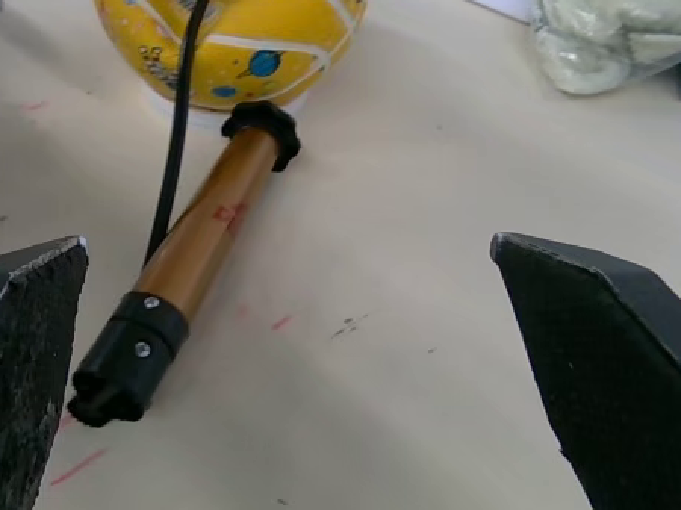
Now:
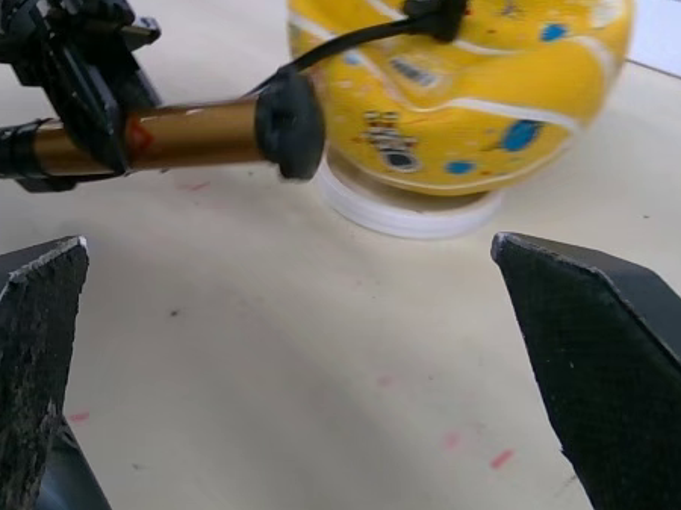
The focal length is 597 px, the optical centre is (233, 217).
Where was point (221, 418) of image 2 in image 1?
hidden
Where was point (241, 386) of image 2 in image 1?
hidden
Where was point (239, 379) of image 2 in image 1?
hidden
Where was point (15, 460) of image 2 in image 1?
on the gripper
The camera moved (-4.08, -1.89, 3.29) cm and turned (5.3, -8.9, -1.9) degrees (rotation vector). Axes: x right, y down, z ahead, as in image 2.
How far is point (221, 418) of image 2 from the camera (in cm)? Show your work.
In image 1: hidden, so can't triangulate
Depth by eye: about 24.0 cm
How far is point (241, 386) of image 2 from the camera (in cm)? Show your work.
In image 1: hidden, so can't triangulate
Depth by eye: about 25.1 cm
